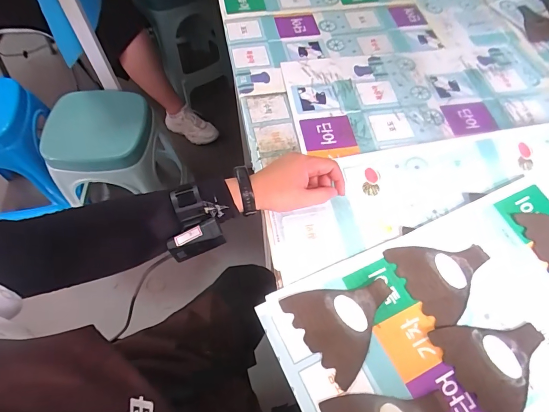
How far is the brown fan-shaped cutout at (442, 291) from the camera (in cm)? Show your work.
Opposite edges: (384, 258), (489, 258)
Real span ~ 13.7 cm
Span in pixels = 489 - 384 = 105 px
Focal length ~ 340 px
Distance = focal length * real span / span in pixels = 340 * 13.7 / 105 = 44.4 cm
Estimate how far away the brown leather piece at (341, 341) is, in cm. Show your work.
Opposite edges: (343, 290), (343, 391)
Real span ~ 12.4 cm
Span in pixels = 391 - 290 = 101 px
Distance = focal length * real span / span in pixels = 340 * 12.4 / 101 = 41.7 cm
